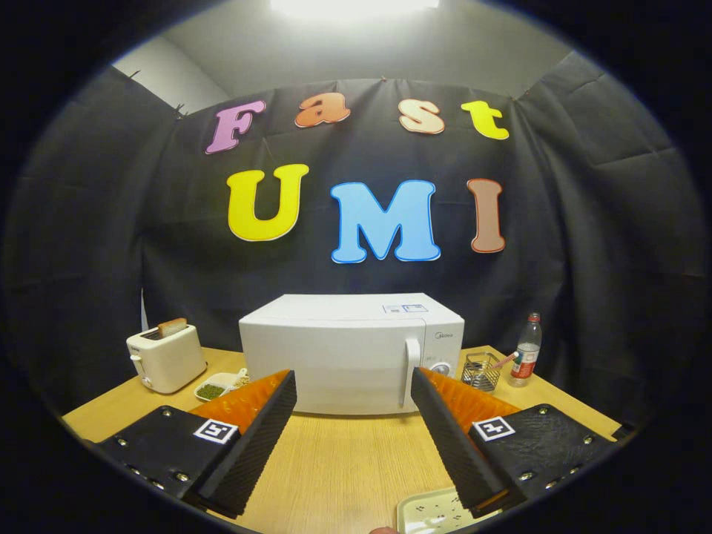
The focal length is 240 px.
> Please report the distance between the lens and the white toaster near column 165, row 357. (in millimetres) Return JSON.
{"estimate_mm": 417}
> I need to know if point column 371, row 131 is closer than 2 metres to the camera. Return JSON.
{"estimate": true}
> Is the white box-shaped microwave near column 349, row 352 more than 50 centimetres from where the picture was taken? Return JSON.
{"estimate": false}
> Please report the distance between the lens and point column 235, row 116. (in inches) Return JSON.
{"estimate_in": 32.0}
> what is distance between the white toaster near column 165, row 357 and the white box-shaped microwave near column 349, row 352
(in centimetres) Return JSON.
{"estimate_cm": 46.6}
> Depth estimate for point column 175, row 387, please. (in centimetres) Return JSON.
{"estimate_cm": 41.4}
